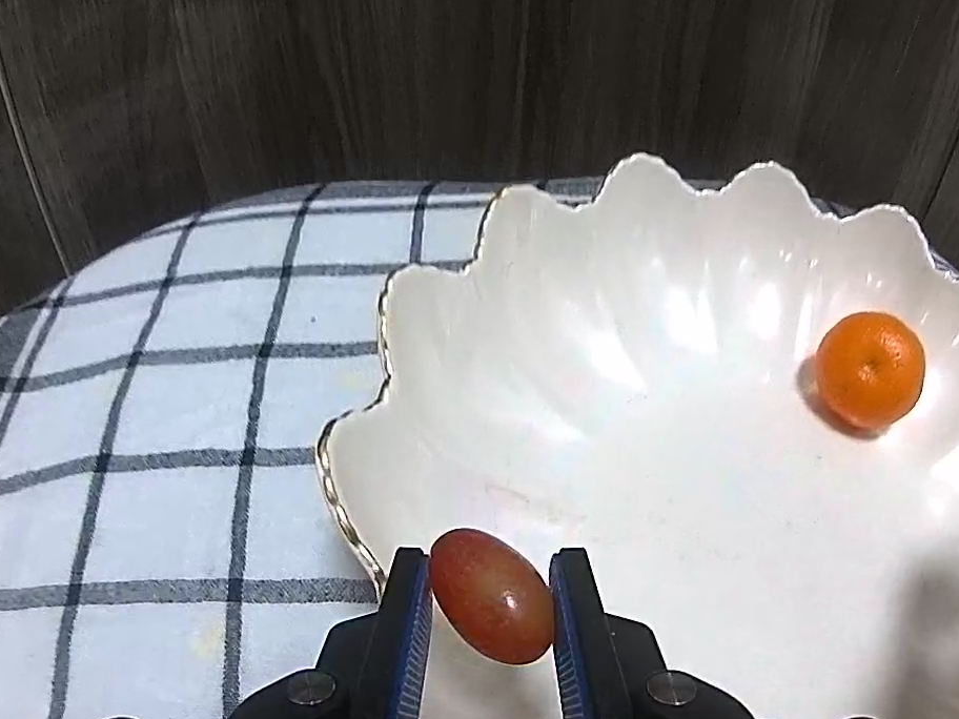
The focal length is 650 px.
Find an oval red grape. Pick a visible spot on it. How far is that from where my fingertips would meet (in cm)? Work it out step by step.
Where the fingertips would meet: pixel (488, 571), depth ≈ 13.1 cm
Oval red grape: pixel (491, 611), depth ≈ 10.7 cm
Ahead = object depth − fingertip depth = 10.7 − 13.1 = -2.4 cm
Right of the fingertips ≈ 0.1 cm
Down from the fingertips ≈ 0.1 cm
Straight-line distance = √(ahead² + right² + down²) = √((-2.4)² + 0.1² + 0.1²) = 2.4 cm
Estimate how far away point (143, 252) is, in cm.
29.9
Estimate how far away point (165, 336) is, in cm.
25.8
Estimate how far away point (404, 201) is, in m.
0.335
